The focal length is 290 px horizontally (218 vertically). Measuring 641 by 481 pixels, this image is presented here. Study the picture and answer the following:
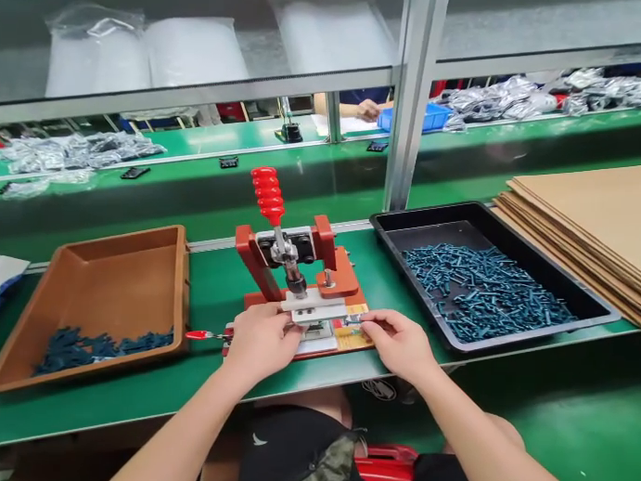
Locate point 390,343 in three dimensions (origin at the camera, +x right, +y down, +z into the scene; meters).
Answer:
(0.092, 0.179, 0.361)

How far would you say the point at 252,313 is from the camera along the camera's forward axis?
393mm

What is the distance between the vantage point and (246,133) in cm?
363.7

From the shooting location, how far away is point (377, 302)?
22.21 inches

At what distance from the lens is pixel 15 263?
1.985 ft

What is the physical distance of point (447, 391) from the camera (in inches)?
12.39

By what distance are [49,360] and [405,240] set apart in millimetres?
678

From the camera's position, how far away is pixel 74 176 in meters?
1.03

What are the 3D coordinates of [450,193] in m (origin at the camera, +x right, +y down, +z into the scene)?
(0.341, -0.161, 0.770)

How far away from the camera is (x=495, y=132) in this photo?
4.216ft

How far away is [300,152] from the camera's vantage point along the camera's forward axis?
1246 mm

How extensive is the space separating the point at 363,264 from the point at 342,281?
9.85 inches

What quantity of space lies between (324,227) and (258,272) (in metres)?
0.12

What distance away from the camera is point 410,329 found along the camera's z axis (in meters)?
0.37

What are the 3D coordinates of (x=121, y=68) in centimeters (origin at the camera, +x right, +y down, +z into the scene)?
(-28.0, -31.8, 45.6)
